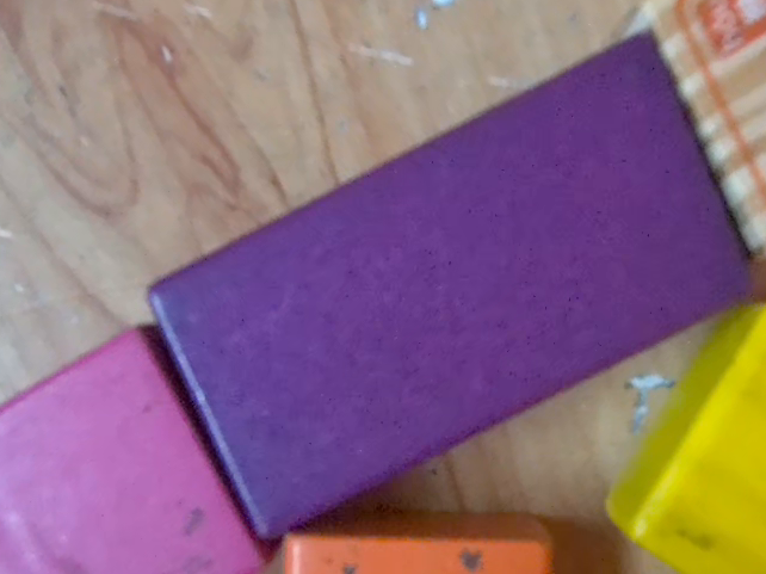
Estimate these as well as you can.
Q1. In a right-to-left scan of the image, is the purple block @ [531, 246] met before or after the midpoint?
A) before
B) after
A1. A

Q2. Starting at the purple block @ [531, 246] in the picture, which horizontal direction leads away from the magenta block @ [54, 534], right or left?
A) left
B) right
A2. B

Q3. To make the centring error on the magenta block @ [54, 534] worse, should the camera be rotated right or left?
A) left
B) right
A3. B

